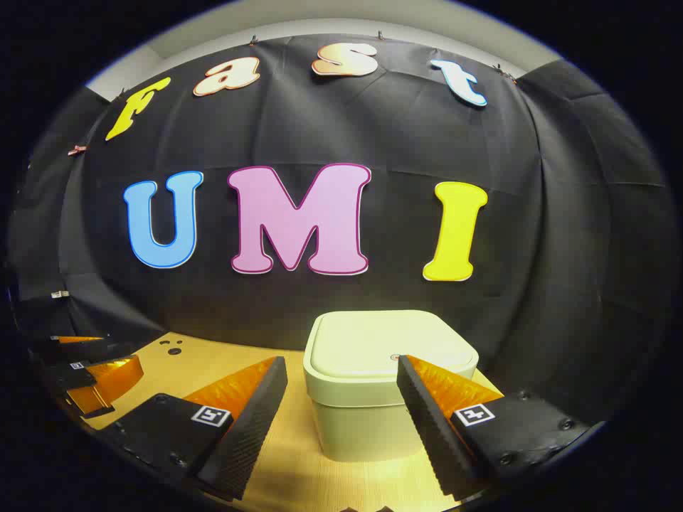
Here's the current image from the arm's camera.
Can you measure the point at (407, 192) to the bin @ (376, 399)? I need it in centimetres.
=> 49.0 cm
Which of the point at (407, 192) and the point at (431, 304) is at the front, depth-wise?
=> the point at (407, 192)
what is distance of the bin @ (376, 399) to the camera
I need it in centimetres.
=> 17.7 cm
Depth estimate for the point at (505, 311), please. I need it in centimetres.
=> 61.6 cm
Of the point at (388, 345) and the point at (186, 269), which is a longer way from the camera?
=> the point at (186, 269)
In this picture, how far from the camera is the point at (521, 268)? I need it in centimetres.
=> 57.3 cm
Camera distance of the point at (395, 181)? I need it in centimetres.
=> 51.1 cm
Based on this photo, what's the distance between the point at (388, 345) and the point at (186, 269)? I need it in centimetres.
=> 60.6 cm
